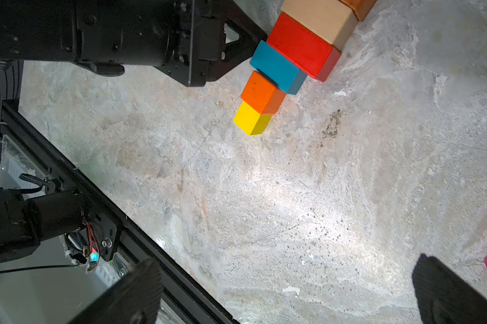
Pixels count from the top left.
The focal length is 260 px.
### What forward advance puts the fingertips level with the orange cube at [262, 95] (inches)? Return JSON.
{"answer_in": 7.1}

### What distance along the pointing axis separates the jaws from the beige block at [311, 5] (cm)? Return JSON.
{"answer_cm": 18.6}

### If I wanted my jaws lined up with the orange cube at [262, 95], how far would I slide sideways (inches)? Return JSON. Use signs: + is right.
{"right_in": -0.8}

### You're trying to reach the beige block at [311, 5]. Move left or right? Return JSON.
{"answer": "right"}

